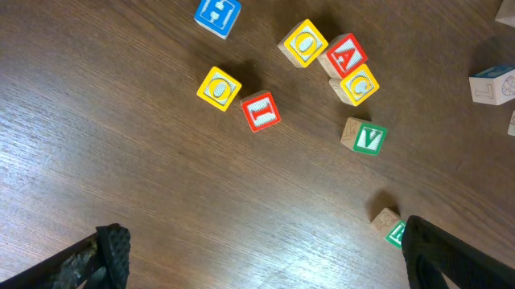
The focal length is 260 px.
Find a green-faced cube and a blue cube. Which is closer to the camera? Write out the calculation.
Green-faced cube: pixel (364, 136), depth ≈ 26.3 cm
Blue cube: pixel (217, 13), depth ≈ 21.7 cm
Comparison: 21.7 < 26.3
Closer to the camera: blue cube
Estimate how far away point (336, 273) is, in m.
0.349
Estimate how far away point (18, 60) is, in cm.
23.8
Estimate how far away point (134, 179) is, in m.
0.282
